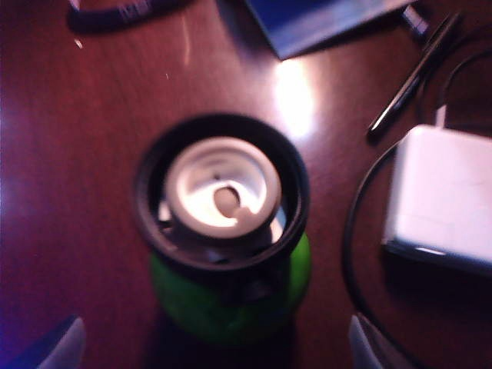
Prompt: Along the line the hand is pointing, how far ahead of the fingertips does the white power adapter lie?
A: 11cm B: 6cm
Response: A

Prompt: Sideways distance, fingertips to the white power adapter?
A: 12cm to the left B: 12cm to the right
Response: B

